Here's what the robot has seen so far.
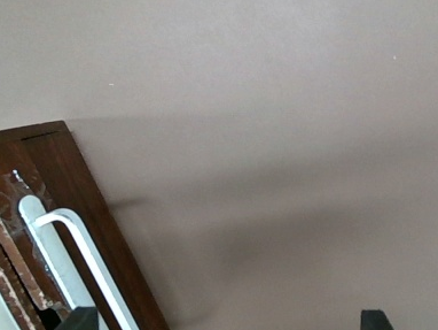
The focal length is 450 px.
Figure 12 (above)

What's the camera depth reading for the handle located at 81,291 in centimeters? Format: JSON {"estimate_cm": 41.1}
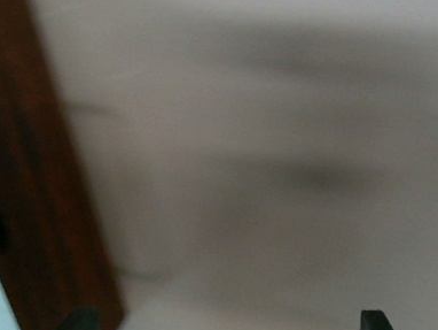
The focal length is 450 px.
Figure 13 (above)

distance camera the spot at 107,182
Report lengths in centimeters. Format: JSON {"estimate_cm": 42.4}
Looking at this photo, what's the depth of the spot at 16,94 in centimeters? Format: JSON {"estimate_cm": 34.8}
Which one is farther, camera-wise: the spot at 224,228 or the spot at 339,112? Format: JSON {"estimate": "spot at 224,228"}
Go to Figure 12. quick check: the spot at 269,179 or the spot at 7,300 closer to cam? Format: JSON {"estimate": "spot at 7,300"}
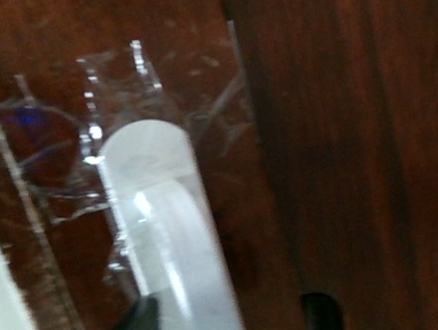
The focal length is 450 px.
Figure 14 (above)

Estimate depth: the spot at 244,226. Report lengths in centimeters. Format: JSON {"estimate_cm": 17.3}
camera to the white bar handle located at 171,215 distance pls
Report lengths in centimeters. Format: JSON {"estimate_cm": 13.8}
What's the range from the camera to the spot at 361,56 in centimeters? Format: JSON {"estimate_cm": 18.6}
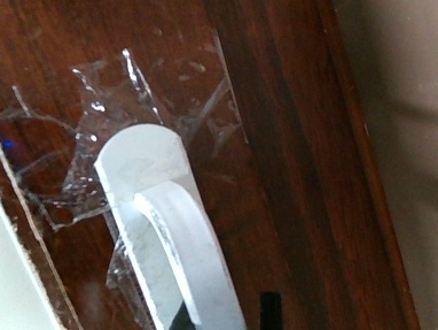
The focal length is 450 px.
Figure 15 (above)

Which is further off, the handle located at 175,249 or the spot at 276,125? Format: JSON {"estimate": "spot at 276,125"}
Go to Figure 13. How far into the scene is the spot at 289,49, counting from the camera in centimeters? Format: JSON {"estimate_cm": 31.1}
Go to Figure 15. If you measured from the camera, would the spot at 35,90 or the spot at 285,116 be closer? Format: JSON {"estimate": "spot at 35,90"}
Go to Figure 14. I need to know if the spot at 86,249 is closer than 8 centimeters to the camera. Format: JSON {"estimate": false}
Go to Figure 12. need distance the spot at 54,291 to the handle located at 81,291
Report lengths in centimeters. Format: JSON {"estimate_cm": 2.9}
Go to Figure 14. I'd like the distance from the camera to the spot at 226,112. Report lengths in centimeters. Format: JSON {"estimate_cm": 16.5}
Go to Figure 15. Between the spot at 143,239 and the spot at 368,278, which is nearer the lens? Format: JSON {"estimate": "spot at 143,239"}
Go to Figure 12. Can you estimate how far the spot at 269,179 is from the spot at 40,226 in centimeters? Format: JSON {"estimate_cm": 26.2}
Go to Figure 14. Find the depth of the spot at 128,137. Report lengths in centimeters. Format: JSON {"estimate_cm": 14.2}
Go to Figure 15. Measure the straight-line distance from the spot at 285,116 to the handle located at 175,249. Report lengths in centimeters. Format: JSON {"estimate_cm": 15.4}
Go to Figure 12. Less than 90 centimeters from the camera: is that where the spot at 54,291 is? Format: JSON {"estimate": true}
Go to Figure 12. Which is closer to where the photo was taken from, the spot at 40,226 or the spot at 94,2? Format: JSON {"estimate": "spot at 40,226"}
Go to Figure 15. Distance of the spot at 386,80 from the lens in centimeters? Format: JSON {"estimate_cm": 25.8}
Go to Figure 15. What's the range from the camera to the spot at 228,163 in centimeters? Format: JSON {"estimate_cm": 18.8}
